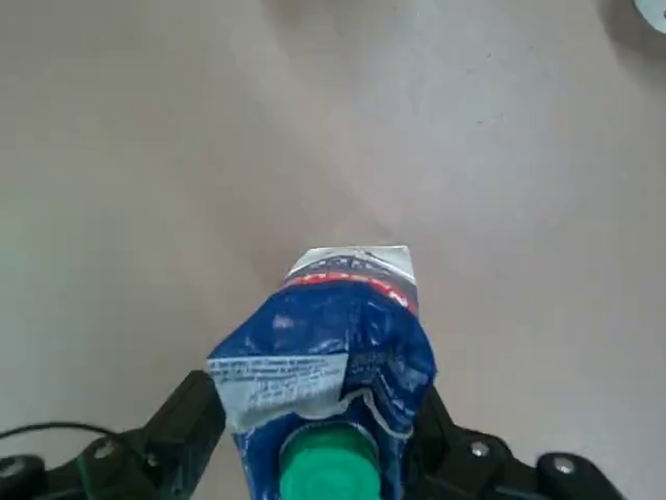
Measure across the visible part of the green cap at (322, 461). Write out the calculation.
True size ≈ 2.8 cm
Opposite edges: (280, 461), (377, 461)
Size in pixels = 377 − 280 = 97 px
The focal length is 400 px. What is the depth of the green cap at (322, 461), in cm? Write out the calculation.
Depth = focal length × true size ÷ size in pixels = 400 × 2.8 ÷ 97 = 11.5 cm
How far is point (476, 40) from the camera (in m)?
0.276
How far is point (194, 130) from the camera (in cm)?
29.8
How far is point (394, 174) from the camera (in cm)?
29.1
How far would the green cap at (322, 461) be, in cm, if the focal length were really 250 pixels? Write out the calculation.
Depth = focal length × true size ÷ size in pixels = 250 × 2.8 ÷ 97 = 7.2 cm
